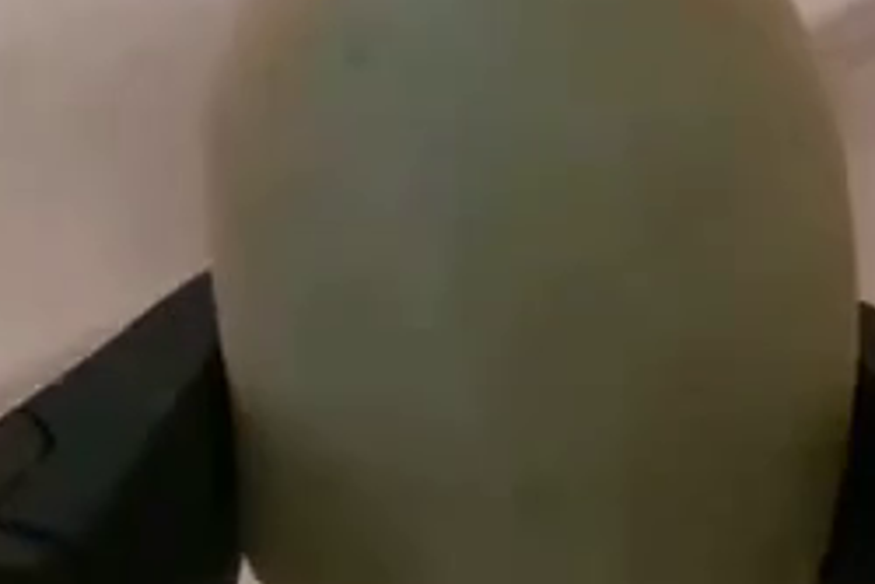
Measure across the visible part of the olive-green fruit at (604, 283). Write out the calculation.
Actual size ≈ 4.6 cm
Edge pixels: (219, 313), (855, 264)
Size in pixels = sqrt((855 - 219)^2 + (313 - 264)^2) = 638 px
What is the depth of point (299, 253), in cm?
7.8
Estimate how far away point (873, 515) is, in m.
0.08
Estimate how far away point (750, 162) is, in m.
0.08
